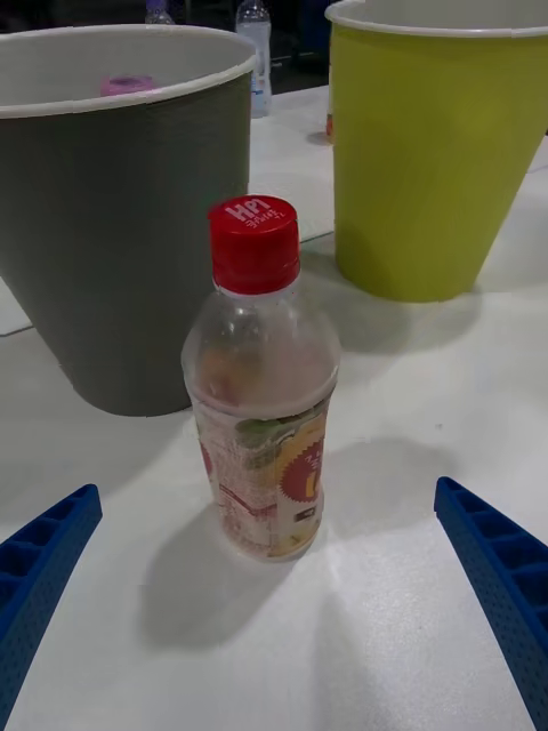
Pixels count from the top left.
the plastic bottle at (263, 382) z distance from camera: 0.168 m
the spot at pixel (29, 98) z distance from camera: 0.302 m
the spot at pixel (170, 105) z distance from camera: 0.200 m
